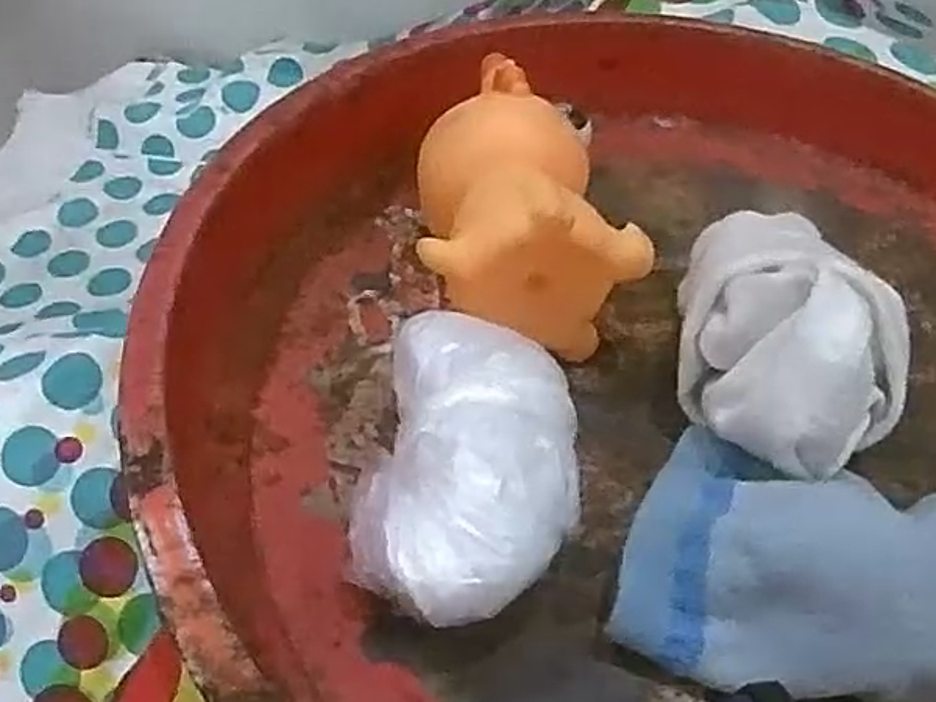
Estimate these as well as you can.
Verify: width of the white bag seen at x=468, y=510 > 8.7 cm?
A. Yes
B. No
B. No
